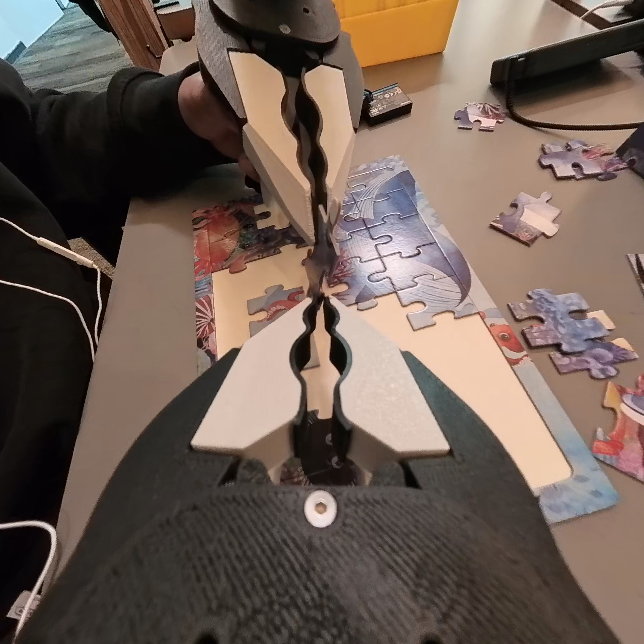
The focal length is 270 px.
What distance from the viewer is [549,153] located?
0.247 meters

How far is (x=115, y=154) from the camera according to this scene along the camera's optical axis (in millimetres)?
260

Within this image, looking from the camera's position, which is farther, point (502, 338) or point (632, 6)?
point (632, 6)

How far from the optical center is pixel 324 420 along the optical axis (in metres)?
0.169

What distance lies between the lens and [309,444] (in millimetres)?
164

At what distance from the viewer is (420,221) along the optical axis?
23.3 centimetres

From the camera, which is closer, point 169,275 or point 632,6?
point 169,275

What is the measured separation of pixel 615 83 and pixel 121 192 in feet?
1.749

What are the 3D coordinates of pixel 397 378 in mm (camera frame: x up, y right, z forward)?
(-17, 23, 84)

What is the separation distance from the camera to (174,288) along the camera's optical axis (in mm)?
234

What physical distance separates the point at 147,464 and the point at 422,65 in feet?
1.607

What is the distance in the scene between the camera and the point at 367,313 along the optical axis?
0.200 m

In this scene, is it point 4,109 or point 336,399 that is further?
point 4,109

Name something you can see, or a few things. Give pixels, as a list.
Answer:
- tray [435, 366]

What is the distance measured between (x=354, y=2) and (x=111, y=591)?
1.581 feet

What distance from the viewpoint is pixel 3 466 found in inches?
6.32

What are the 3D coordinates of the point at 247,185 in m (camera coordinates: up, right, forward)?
(0.129, -0.070, 0.256)

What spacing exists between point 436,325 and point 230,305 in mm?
158
